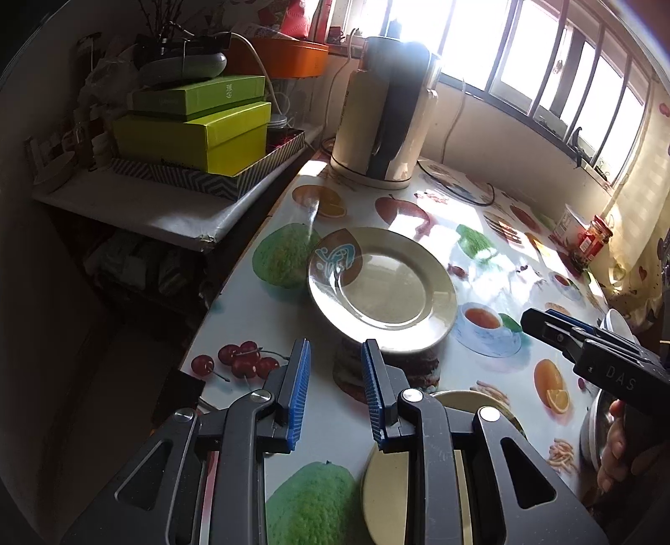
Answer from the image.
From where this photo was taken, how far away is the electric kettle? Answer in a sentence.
The estimated depth of the electric kettle from the camera is 25.8 cm.
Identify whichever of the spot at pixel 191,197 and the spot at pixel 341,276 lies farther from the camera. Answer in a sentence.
Of the spot at pixel 191,197 and the spot at pixel 341,276, the one farther from the camera is the spot at pixel 191,197.
